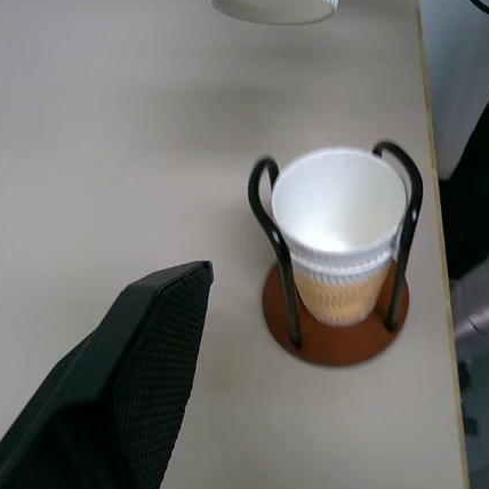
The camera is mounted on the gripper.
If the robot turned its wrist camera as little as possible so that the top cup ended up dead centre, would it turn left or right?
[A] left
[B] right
B
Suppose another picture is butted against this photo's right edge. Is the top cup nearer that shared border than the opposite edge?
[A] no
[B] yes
B
